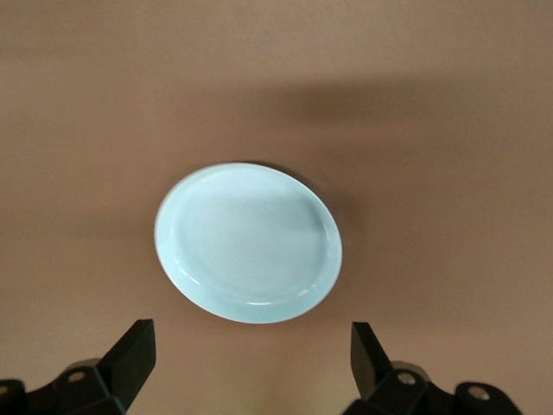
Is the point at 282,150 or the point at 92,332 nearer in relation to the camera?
the point at 282,150

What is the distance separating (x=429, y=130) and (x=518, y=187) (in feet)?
0.32

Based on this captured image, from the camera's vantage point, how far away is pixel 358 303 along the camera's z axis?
14.44 inches

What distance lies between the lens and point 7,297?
42.4 centimetres

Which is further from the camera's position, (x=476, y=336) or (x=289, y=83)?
(x=476, y=336)

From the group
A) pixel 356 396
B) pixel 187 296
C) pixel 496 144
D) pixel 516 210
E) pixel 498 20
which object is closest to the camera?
pixel 498 20

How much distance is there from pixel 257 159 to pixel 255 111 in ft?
0.14

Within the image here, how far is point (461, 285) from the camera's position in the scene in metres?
0.34

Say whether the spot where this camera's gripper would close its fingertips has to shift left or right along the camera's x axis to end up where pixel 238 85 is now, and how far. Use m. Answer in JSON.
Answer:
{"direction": "left", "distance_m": 0.023}

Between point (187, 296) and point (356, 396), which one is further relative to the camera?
point (356, 396)

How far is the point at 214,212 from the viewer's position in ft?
1.09

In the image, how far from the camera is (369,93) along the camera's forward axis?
27.2 centimetres

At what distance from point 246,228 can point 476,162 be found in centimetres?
21.7

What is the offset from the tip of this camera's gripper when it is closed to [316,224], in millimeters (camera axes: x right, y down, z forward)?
(47, -45, 159)

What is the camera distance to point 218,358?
0.43m

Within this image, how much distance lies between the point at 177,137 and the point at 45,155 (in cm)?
14.2

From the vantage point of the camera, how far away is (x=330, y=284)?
13.40 inches

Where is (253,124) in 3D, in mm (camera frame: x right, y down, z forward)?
(-22, -74, 293)

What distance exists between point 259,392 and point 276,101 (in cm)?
37.9

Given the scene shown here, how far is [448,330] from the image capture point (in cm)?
36.9

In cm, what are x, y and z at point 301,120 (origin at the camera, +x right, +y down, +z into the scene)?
(1.9, -7.6, 28.7)

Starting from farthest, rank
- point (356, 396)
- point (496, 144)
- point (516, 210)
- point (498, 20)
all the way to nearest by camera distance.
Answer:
point (356, 396) → point (516, 210) → point (496, 144) → point (498, 20)

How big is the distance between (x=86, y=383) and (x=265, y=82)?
0.789 ft

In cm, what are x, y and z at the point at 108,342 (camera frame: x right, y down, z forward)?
(-22.6, 17.8, 44.0)

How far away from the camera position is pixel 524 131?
0.890 ft

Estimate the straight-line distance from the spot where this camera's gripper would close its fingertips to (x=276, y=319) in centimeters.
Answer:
21.1

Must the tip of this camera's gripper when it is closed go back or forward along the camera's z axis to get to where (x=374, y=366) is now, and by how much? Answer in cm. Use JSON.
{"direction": "back", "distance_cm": 4.9}
